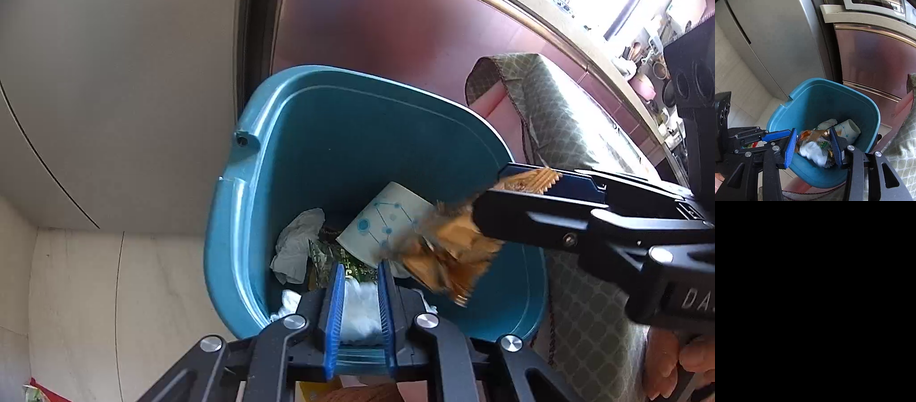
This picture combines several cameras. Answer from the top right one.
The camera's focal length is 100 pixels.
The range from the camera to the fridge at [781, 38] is 34.3 cm.
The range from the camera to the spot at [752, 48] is 49.6 cm.
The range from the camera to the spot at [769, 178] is 3.8 cm.
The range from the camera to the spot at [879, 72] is 34.3 cm.
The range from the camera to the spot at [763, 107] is 119.4 cm.
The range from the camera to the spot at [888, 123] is 55.9 cm.
